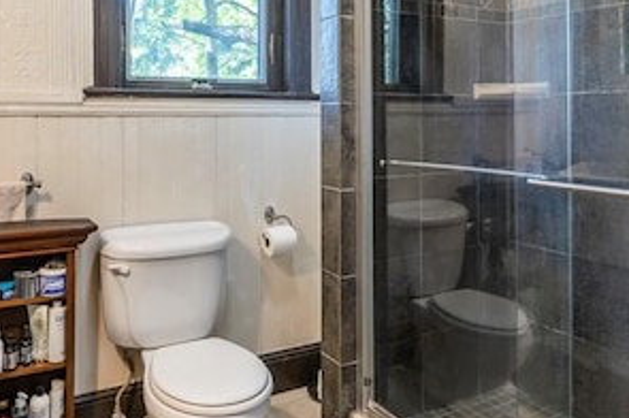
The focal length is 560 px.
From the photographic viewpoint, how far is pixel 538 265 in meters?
2.04

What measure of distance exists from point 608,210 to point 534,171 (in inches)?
12.6

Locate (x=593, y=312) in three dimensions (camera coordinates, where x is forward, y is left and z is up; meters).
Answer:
(2.07, -0.93, -0.33)

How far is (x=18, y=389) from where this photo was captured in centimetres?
181

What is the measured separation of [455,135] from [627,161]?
0.54 meters

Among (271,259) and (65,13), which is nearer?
(65,13)

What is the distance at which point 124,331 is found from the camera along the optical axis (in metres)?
1.81

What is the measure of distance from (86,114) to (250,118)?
60 centimetres

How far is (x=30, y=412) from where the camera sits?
5.75ft

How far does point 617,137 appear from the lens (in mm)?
1926

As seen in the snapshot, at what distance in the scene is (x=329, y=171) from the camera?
6.32 feet

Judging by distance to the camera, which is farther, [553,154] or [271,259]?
[271,259]

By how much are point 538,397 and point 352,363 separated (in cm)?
58

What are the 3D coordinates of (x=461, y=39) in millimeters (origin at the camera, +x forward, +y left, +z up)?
(2021, -528, 623)

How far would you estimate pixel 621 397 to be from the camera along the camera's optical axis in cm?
203

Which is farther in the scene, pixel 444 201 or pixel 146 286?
pixel 444 201

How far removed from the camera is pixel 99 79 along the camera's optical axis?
5.96ft

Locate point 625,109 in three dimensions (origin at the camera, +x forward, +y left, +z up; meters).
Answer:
(1.90, -1.01, 0.34)

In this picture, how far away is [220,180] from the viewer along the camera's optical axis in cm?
209

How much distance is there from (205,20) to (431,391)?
5.13 feet

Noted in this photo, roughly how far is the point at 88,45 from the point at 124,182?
0.48 m
